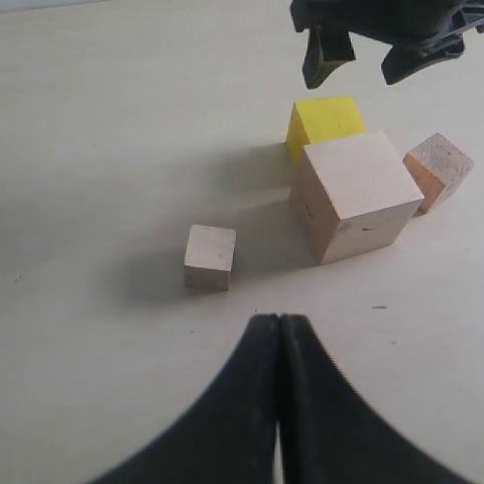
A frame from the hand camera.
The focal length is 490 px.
What's smaller in real life, the greyish-white cube at (212, 244) or the tan cube at (355, 197)? Format: JSON
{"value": "greyish-white cube"}
Would a person carrying the greyish-white cube at (212, 244) over to the tan cube at (355, 197) have to move it toward the right or the left side of the photo? Format: JSON
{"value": "right"}
